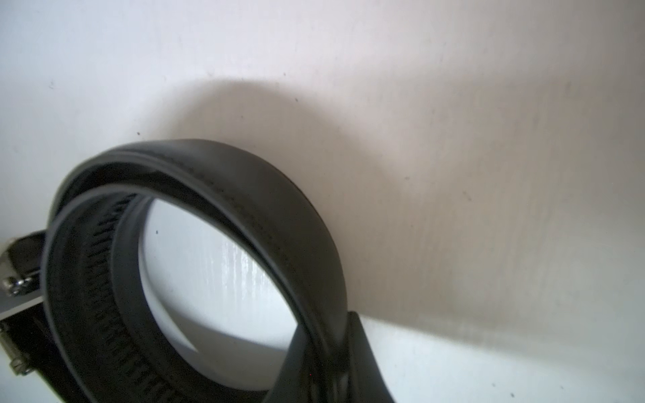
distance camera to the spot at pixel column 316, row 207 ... 10.0 cm.
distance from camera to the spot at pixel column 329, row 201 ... 9.8 cm.
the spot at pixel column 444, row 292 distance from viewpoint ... 9.8 cm.
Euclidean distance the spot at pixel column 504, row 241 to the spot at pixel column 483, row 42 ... 6.7 cm.
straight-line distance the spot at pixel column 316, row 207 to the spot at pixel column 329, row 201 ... 0.6 cm.
